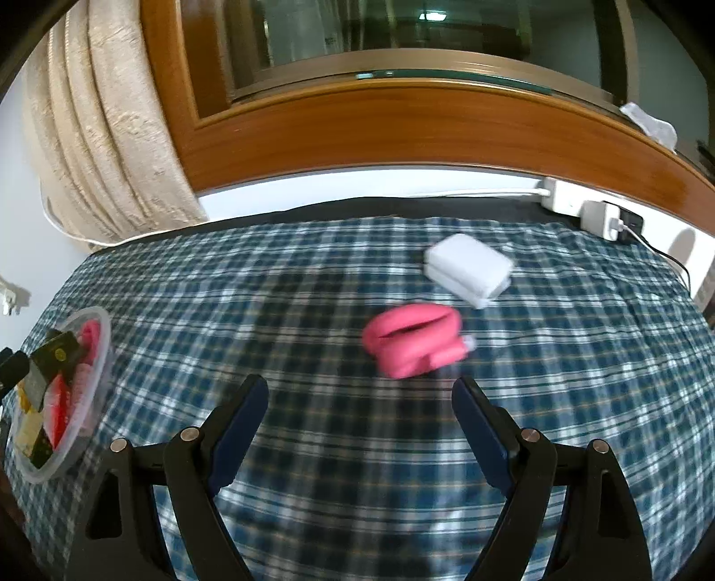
> Please estimate how far the white box near x=469, y=268 lies from pixel x=284, y=90. I need it in cm. Just the number.
35.4
> Where along the depth axis is the pink rolled cloth near x=414, y=340, counting from the camera, in cm? Just the number.
15.0
> Taking depth into account, what's the distance between the pink rolled cloth near x=414, y=340 and pixel x=453, y=81, in cm? Just the number.
28.8
> Which one is less deep in the scene, pixel x=354, y=77 or the white box near x=469, y=268?
white box near x=469, y=268
> Quick one: depth of the checked desk cloth near x=313, y=277, in cm? Just the number.
24.5
> Compute the depth of pixel x=284, y=90 in camera coordinates. I need it in cm. Just the number.
29.8
> How far does the checked desk cloth near x=313, y=277 sit from pixel x=354, y=77, in cm? Just the number.
29.7
